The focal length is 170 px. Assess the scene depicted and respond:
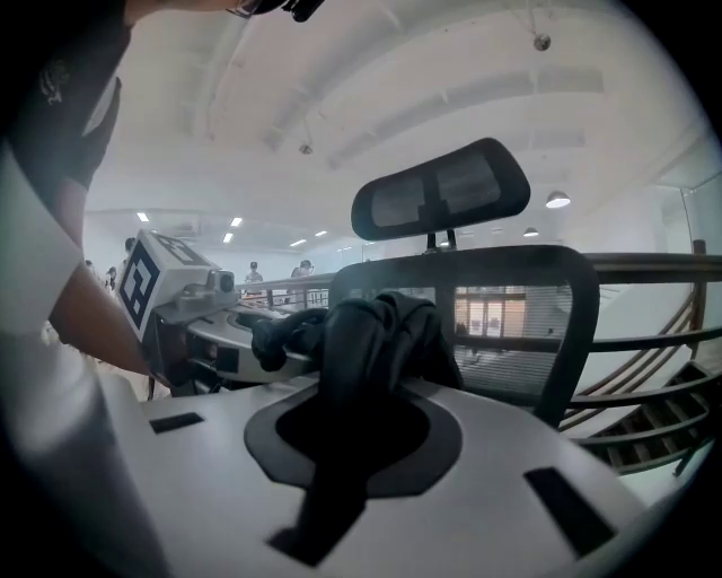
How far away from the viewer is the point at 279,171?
10.219ft

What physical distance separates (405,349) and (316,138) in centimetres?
390.8

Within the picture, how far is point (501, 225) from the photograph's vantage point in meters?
4.41

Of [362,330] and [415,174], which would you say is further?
[415,174]

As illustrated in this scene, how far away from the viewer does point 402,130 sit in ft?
8.11

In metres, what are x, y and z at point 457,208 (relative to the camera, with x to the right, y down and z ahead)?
(0.188, -0.151, 0.292)

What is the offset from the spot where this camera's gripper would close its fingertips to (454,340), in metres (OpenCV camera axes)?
(0.282, 0.111, 0.351)

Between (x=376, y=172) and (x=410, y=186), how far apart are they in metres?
4.15

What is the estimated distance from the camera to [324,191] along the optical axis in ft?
13.26

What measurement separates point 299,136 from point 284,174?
1.04 metres

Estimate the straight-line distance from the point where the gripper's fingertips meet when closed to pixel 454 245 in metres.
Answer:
0.34

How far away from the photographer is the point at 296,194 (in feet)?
12.77

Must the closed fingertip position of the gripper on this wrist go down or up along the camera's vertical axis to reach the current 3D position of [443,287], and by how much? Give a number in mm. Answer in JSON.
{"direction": "up", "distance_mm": 49}

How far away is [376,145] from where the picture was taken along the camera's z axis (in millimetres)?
2877

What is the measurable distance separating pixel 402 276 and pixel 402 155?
398.9 cm

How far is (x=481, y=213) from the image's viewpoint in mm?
258

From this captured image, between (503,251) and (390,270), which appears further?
(390,270)

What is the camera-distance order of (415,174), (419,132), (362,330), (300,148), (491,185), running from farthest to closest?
(419,132), (300,148), (415,174), (491,185), (362,330)

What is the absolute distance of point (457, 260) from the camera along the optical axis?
0.29m

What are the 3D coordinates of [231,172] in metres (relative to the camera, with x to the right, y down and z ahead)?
(-2.747, -2.397, 2.693)

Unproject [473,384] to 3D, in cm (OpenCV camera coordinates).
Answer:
(34.9, 31.0, 43.2)

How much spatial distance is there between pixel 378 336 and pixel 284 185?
4.60m

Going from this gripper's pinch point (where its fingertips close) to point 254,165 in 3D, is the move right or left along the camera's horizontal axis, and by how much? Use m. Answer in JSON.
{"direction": "left", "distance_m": 2.223}

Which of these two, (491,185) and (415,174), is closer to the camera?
(491,185)

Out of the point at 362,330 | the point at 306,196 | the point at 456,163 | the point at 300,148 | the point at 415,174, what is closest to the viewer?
the point at 362,330

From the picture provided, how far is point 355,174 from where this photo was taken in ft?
12.15

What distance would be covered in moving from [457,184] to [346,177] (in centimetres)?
430.1
